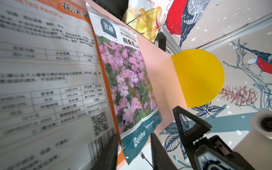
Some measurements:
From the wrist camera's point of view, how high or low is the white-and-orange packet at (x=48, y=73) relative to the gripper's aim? Move 2.5 inches up.
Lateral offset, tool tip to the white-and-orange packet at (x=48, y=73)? Just about 2.4 inches to the left.
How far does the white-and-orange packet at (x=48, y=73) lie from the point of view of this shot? Its depth is about 2.7 inches.
